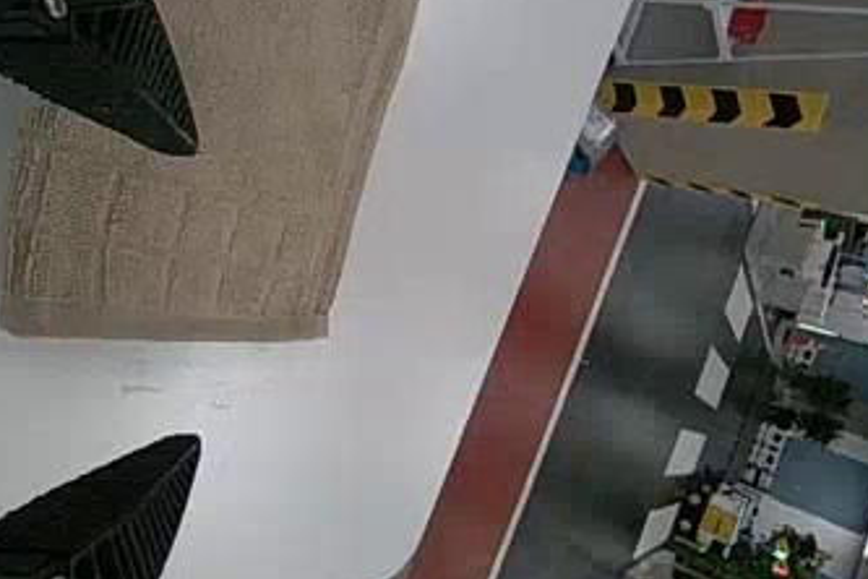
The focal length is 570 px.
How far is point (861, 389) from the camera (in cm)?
1133.9
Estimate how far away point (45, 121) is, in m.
0.199
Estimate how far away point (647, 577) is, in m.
6.497
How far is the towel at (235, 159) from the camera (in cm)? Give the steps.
True span ≈ 16.8 cm
Endpoints: (8, 155), (365, 162)
Span in pixels = √((365 - 8)² + (162 - 155)²) = 357 px
Distance = focal length × true span / span in pixels = 570 × 16.8 / 357 = 26.8 cm
